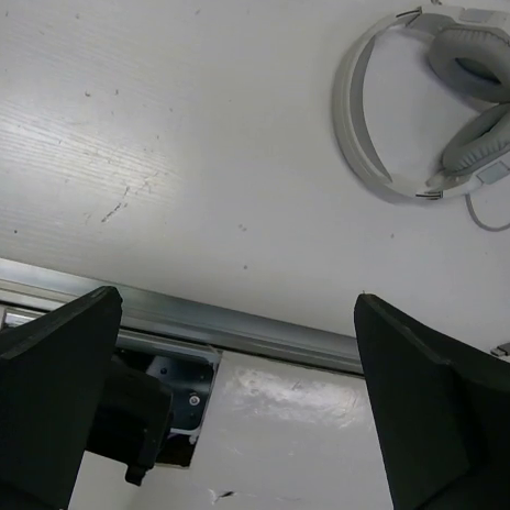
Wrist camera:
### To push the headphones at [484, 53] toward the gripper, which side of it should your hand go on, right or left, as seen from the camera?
right

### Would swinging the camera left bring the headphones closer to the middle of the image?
no

